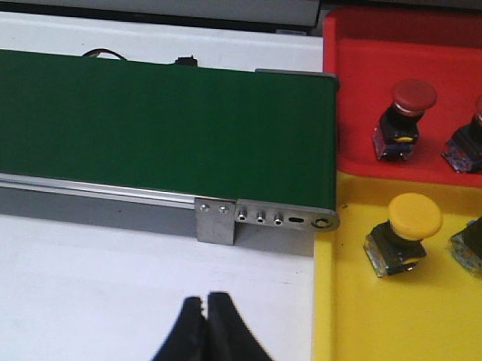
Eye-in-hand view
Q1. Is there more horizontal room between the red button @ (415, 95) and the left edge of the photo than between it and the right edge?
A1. yes

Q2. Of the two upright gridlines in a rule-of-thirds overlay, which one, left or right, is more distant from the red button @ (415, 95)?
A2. left

